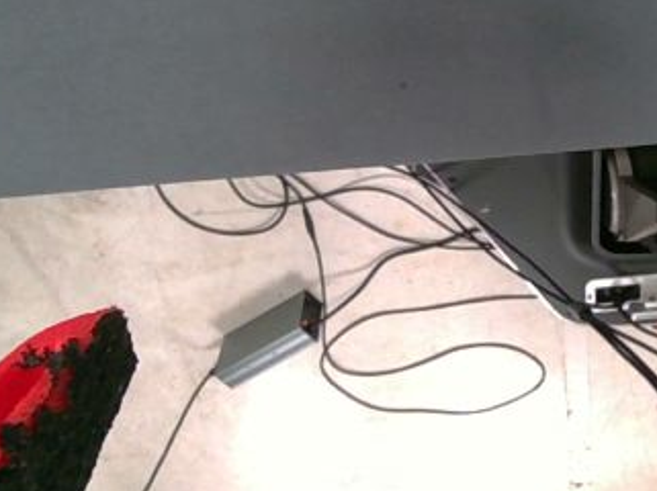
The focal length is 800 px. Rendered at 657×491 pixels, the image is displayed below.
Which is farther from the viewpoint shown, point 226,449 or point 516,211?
point 226,449

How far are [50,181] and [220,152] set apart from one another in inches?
2.29

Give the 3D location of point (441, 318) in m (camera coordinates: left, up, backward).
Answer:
(-0.175, -0.111, -1.239)

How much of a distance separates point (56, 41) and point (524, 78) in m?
0.142

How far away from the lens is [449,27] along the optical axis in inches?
9.12

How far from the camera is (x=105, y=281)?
4.219 ft

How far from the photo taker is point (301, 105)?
25.3 cm

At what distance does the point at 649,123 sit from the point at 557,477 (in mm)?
1318

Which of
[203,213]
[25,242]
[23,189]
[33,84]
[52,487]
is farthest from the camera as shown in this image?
[25,242]

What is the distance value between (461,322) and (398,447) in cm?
30.5

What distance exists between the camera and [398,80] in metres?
0.244

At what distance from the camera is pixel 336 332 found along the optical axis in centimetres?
128.4

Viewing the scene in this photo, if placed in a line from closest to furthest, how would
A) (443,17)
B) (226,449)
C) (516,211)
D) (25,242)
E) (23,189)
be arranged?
(443,17)
(23,189)
(516,211)
(25,242)
(226,449)

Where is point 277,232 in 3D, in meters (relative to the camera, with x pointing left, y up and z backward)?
(0.070, 0.021, -1.187)

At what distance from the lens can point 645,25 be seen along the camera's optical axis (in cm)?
22.4

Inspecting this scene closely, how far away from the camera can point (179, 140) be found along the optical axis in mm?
265

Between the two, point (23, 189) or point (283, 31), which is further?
point (23, 189)

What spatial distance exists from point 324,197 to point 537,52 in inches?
35.94

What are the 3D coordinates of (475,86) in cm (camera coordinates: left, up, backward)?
(-4.6, 4.9, -24.3)

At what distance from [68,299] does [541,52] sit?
118.9cm

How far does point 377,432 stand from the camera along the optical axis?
1.407 meters

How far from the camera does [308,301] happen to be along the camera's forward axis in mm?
1235

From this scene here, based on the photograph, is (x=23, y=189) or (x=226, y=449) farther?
(x=226, y=449)
